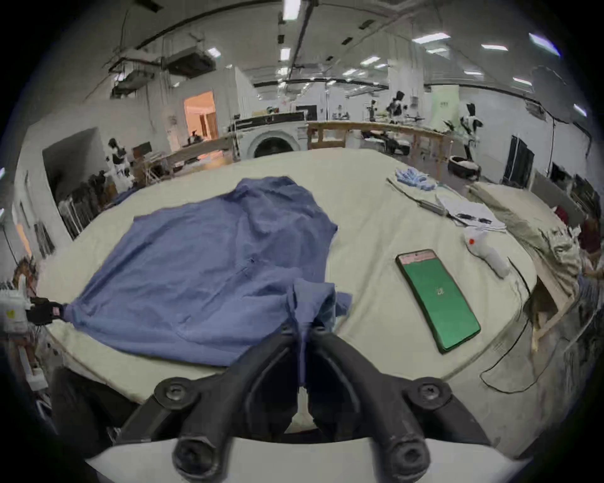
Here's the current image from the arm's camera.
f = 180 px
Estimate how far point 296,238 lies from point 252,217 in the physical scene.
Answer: 4.5 in
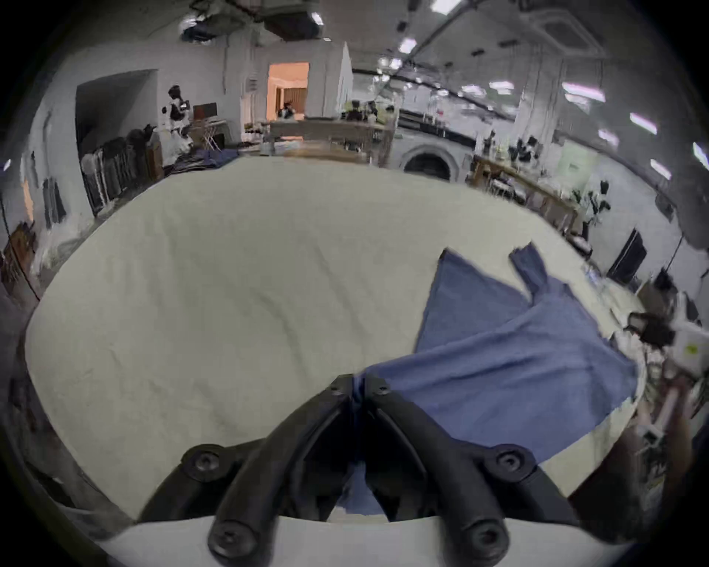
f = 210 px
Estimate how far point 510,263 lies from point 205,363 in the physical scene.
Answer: 22.8 in
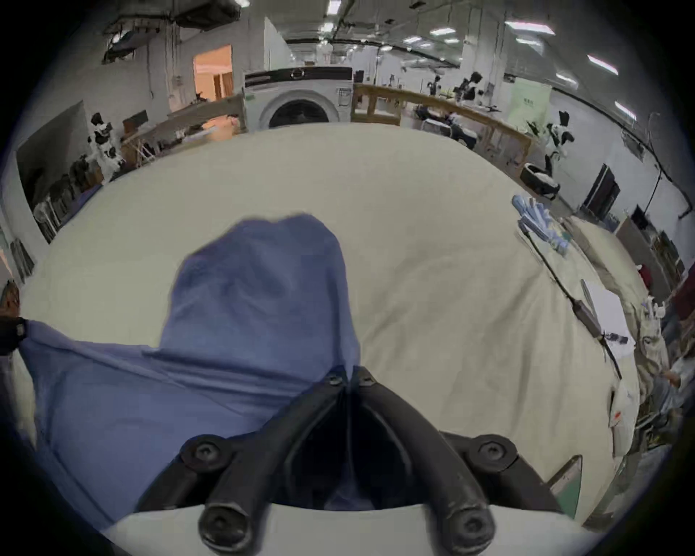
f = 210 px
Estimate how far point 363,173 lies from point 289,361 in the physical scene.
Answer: 11.9 in
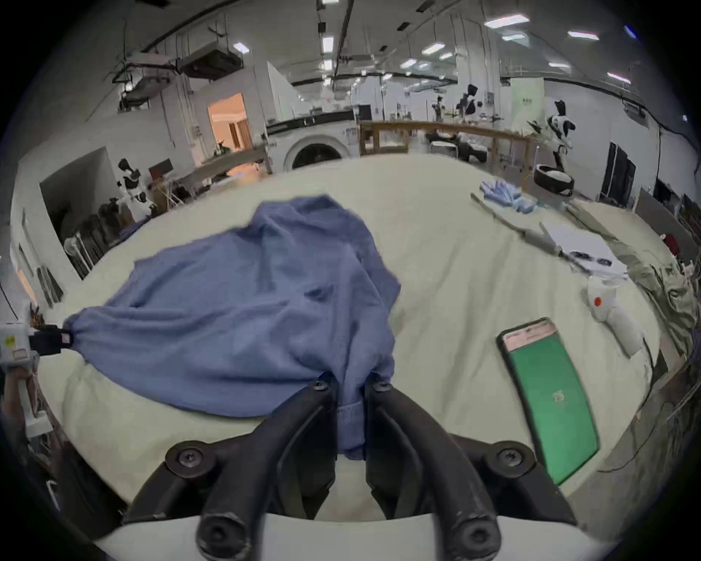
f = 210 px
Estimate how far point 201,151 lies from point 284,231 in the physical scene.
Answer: 267.2 in
